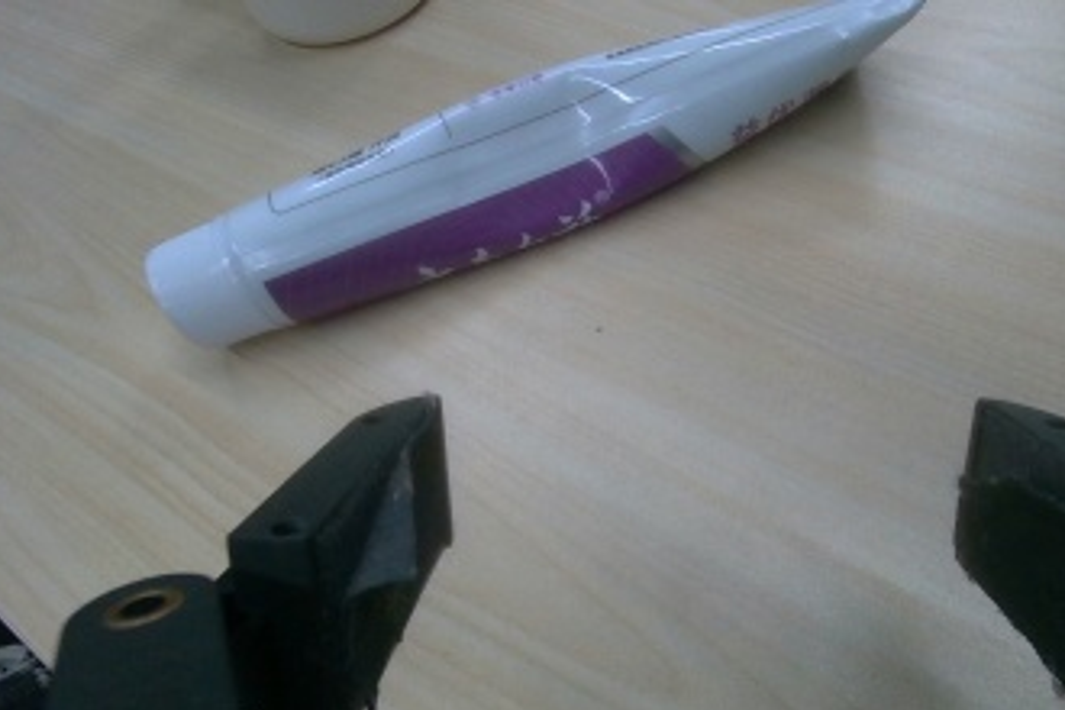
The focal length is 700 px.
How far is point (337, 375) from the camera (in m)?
0.174
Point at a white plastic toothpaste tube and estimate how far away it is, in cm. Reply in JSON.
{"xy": [556, 150], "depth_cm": 17.2}
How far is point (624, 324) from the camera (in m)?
0.171
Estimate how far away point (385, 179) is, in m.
0.164
